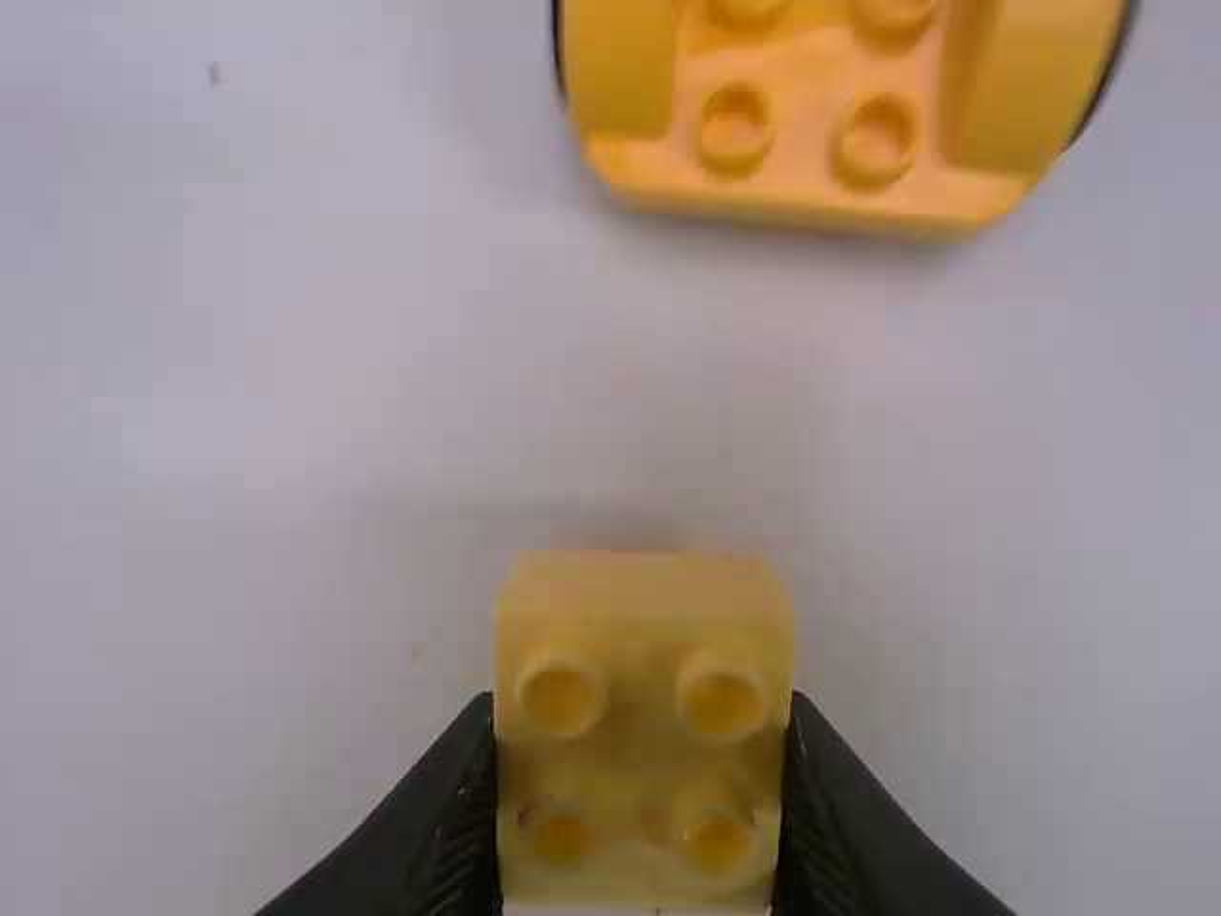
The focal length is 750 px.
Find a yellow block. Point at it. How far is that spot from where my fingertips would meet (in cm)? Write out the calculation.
Where the fingertips would meet: at (630, 735), depth ≈ 9.5 cm
Yellow block: at (909, 115), depth ≈ 8.1 cm
Ahead = object depth - fingertip depth = 8.1 - 9.5 = -1.4 cm
Right of the fingertips ≈ 3.0 cm
Down from the fingertips ≈ -7.3 cm
Straight-line distance = √(ahead² + right² + down²) = √((-1.4)² + 3.0² + (-7.3)²) = 8.0 cm
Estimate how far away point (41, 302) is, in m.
0.12
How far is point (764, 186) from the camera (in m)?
0.09
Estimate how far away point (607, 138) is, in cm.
8.8
